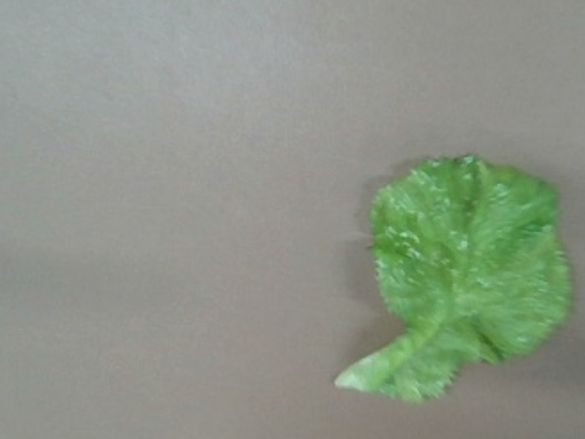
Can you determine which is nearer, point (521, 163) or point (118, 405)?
point (521, 163)

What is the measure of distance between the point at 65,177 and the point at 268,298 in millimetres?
142

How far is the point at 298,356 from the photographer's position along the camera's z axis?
17.05 inches

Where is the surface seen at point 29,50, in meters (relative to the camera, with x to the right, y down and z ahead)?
(-0.151, -0.097, 0.429)

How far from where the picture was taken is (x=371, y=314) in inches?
16.60

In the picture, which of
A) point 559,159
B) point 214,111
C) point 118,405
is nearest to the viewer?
point 559,159

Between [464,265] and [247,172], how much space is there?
139 mm

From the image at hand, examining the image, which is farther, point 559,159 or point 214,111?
point 214,111

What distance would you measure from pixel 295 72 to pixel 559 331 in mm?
220

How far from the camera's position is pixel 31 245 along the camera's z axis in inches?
17.68

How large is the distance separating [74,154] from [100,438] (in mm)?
186

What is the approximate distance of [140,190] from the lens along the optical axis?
1.416 ft

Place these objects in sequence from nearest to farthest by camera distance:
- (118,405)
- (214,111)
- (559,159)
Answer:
1. (559,159)
2. (214,111)
3. (118,405)

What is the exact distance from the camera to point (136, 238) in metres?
0.437

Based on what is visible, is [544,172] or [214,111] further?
[214,111]

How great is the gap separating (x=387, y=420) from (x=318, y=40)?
0.772ft

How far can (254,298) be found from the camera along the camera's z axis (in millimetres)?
432

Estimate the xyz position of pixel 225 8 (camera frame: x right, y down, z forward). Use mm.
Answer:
(-36, -118, 406)

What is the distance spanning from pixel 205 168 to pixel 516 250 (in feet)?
0.619

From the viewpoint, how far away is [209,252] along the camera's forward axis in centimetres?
43.1

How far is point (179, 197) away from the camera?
42.9 cm

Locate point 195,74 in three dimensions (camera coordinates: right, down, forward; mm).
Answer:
(-55, -83, 415)

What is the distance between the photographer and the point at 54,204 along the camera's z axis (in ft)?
1.450
